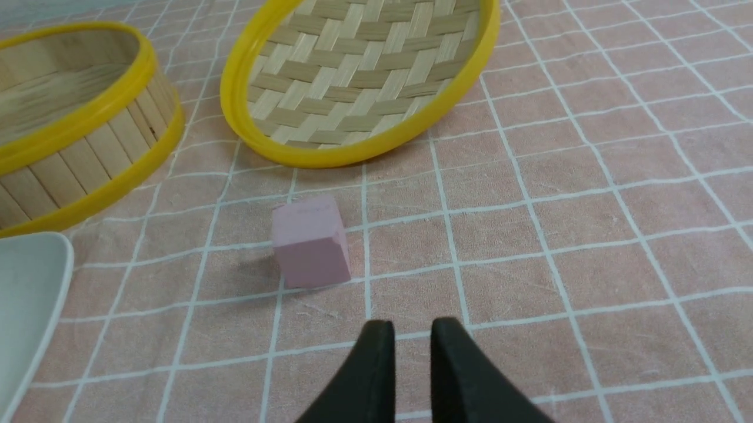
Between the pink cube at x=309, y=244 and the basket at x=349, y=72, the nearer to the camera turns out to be the pink cube.
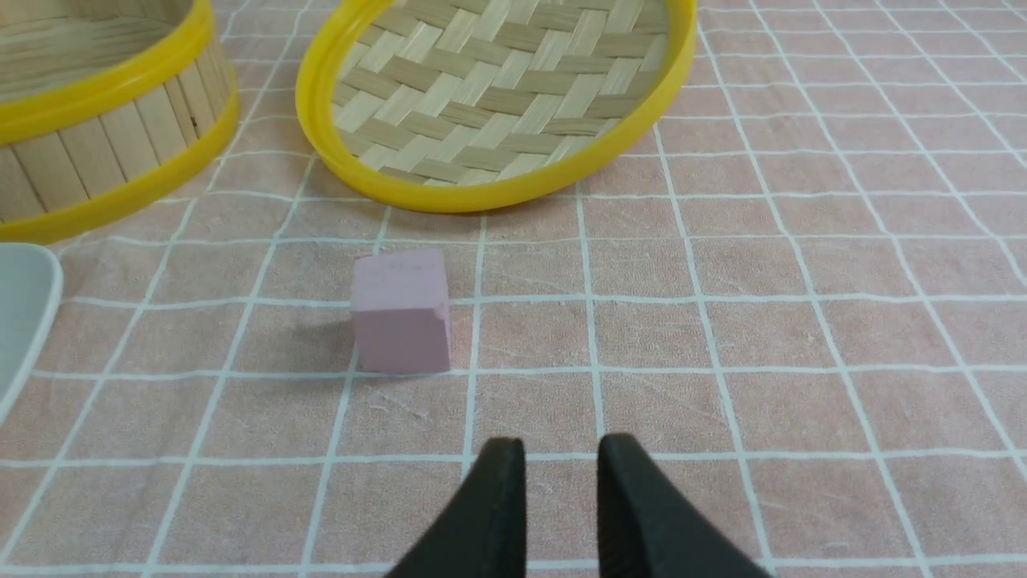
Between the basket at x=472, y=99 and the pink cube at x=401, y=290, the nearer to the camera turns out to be the pink cube.
